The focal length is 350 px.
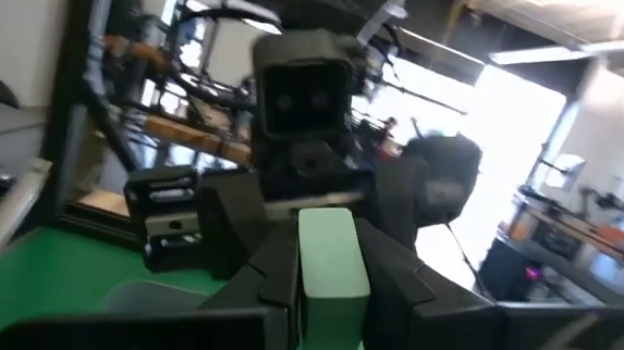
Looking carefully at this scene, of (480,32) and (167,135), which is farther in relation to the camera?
(480,32)

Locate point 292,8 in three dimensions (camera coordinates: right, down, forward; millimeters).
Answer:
(-12, -101, 216)

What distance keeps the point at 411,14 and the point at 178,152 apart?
11.163ft

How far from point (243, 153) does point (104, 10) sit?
1088 mm

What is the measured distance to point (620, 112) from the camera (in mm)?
3714

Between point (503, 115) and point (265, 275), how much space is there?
4660 millimetres

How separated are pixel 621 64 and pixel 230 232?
4.928m

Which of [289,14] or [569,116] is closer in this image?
[289,14]

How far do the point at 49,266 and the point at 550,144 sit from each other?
15.097 ft

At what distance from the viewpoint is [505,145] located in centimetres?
413.3

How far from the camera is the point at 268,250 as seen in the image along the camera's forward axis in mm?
83

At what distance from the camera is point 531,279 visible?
10.783 feet

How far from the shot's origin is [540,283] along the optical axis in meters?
3.337

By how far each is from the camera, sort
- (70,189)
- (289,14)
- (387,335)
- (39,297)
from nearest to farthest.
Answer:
(387,335) → (289,14) → (39,297) → (70,189)

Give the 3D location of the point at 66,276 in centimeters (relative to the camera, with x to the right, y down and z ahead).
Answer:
(-31.5, 13.1, 44.0)

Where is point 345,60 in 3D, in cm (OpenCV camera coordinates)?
(1.6, -5.5, 17.2)

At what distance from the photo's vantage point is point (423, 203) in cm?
18.6

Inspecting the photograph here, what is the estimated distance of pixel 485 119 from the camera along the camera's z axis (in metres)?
4.170

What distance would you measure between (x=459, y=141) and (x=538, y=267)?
12.470 ft

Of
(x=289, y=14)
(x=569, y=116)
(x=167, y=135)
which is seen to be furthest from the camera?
(x=569, y=116)

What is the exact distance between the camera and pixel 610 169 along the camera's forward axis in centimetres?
361.3

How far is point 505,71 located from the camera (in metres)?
4.098
